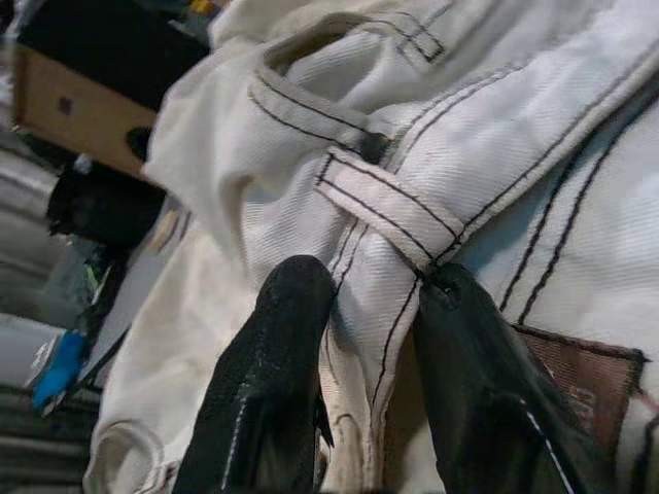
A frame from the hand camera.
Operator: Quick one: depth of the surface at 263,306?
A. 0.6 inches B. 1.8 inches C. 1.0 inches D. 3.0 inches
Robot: D. 3.0 inches
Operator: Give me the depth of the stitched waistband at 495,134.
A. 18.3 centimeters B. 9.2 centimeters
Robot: B. 9.2 centimeters
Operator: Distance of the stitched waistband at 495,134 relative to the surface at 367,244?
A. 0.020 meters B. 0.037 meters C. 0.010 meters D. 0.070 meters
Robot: B. 0.037 meters
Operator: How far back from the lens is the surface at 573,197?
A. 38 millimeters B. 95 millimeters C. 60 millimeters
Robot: B. 95 millimeters
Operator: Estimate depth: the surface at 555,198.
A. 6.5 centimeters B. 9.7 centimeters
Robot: B. 9.7 centimeters
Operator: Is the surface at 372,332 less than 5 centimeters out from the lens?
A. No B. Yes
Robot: A. No
